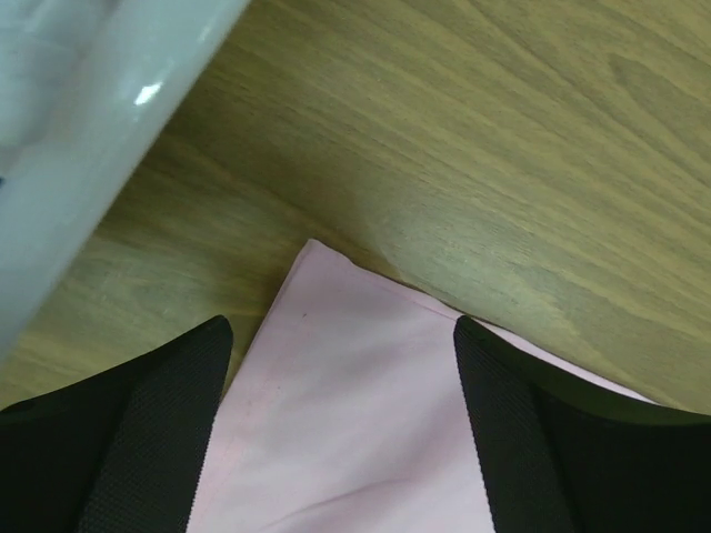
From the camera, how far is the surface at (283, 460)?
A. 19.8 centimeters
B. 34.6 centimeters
A
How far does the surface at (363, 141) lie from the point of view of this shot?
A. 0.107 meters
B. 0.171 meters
B
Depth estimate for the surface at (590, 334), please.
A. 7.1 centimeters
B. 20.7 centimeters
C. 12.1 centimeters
B
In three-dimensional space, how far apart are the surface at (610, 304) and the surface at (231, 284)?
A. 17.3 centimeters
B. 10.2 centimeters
A
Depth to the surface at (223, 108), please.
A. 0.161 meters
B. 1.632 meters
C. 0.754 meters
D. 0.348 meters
A
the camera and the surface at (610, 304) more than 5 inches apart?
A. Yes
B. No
A
